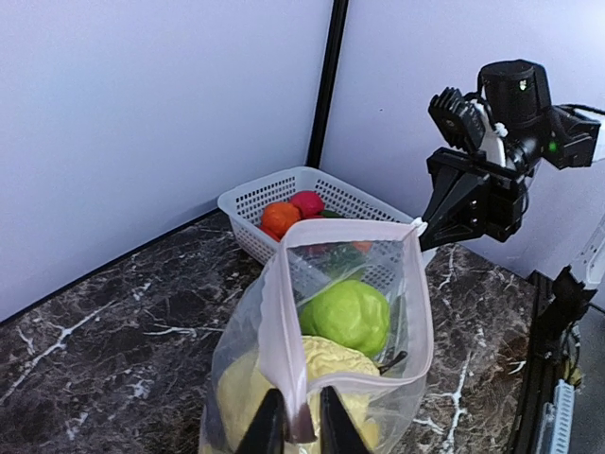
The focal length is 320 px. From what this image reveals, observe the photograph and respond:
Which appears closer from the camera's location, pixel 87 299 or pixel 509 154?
pixel 509 154

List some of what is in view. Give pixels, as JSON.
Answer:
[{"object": "zipper", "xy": [354, 224]}]

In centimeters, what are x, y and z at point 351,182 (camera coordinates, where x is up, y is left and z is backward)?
(14.0, -17.0, -95.8)

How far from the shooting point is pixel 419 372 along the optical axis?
15.0 cm

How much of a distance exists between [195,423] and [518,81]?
519mm

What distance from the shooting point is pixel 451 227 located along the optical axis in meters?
0.278

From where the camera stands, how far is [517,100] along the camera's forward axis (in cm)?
24.8

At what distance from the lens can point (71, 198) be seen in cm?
44.6

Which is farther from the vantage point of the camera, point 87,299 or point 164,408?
point 87,299

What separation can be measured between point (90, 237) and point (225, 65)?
0.419 metres

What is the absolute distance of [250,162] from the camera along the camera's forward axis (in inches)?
30.81

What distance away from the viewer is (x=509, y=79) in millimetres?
241

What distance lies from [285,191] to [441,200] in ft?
1.501

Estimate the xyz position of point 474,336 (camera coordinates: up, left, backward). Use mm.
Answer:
(-194, -325, -503)

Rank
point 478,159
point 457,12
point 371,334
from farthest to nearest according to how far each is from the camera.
point 457,12 → point 478,159 → point 371,334

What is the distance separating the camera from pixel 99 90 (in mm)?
409

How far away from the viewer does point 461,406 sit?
388mm

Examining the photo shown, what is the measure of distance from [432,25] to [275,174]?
533 millimetres
